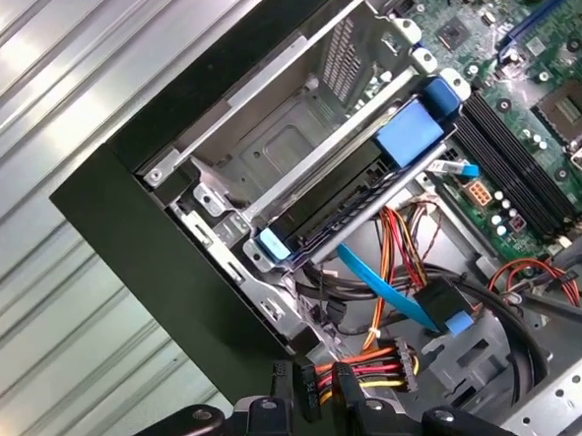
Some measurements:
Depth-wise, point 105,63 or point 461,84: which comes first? Point 461,84, I think.
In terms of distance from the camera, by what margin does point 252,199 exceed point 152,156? by 6.7 inches
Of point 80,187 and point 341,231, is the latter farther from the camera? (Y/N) Y.
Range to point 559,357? Depth: 9.3 inches.
